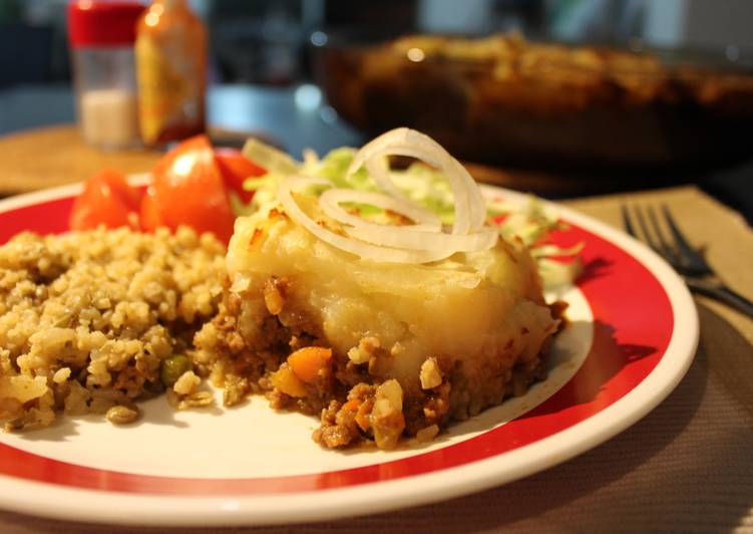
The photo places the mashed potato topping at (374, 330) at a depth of 32.0 cm.
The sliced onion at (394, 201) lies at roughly 35.0 cm from the camera.
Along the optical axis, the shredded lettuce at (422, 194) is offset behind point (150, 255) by 6.5 cm.
